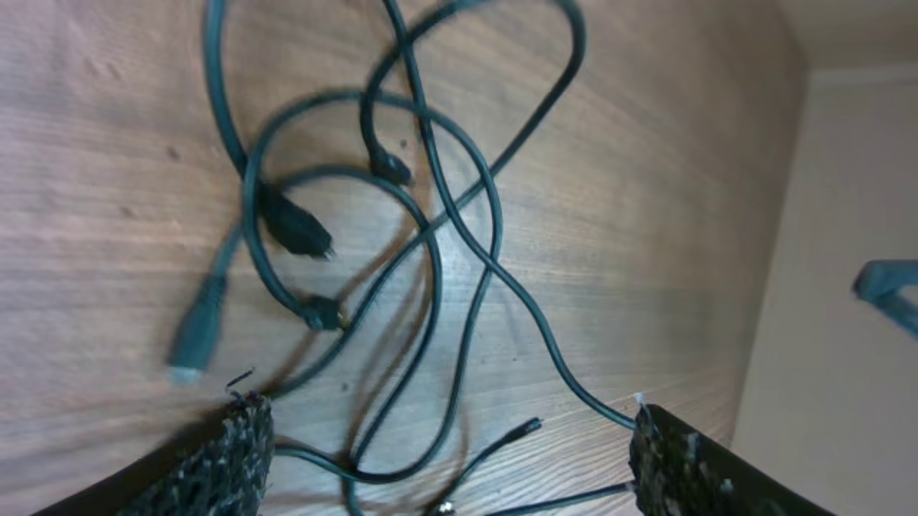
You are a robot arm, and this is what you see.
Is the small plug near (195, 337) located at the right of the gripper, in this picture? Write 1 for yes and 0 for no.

0

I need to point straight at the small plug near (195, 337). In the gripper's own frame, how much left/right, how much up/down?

left 10.7 cm, then down 4.0 cm

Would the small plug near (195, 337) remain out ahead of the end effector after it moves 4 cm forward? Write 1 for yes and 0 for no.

1

